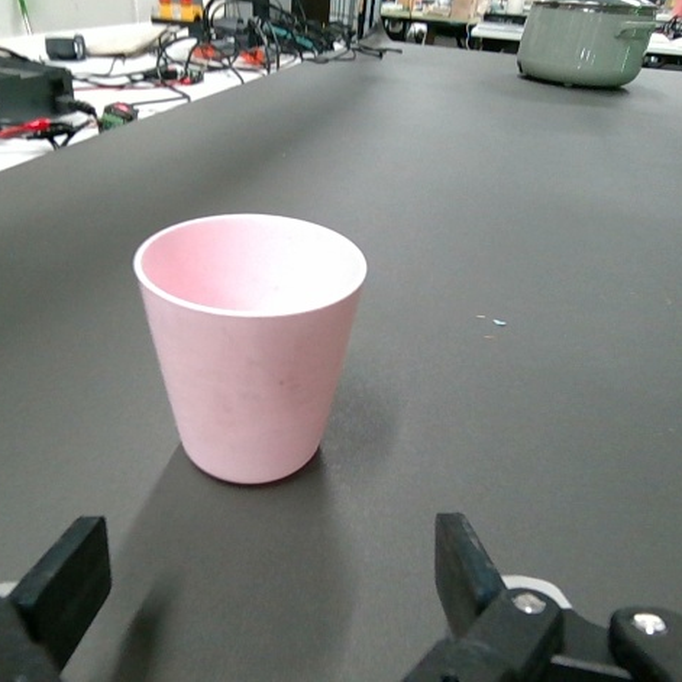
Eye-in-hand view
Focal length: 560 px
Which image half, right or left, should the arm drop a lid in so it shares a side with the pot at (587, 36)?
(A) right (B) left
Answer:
A
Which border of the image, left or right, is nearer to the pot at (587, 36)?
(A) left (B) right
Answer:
B
